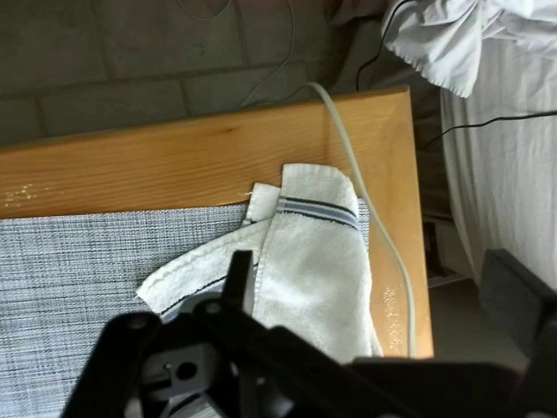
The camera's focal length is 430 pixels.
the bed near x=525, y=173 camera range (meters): 0.60
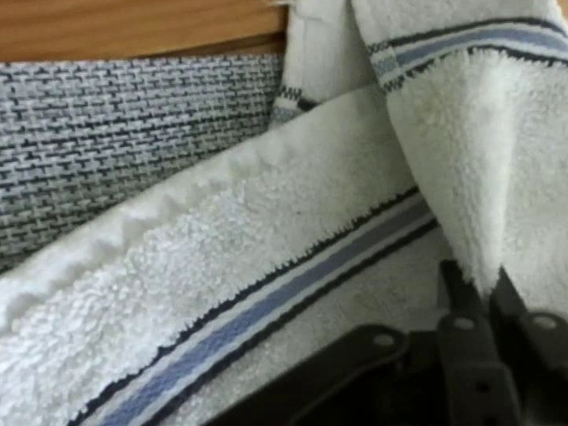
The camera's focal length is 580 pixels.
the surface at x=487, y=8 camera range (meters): 0.18
